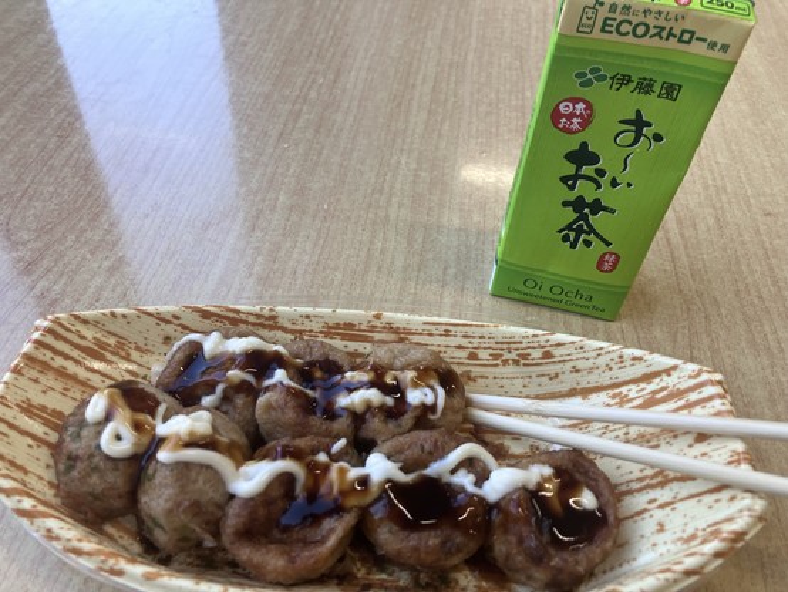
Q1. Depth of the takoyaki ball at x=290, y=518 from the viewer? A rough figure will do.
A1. About 0.28 m

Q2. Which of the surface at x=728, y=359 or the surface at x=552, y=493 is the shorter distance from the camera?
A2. The surface at x=552, y=493

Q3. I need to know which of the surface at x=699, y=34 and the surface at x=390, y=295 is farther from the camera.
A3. The surface at x=390, y=295

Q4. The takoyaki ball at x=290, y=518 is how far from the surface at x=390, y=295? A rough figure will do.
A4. About 0.13 m

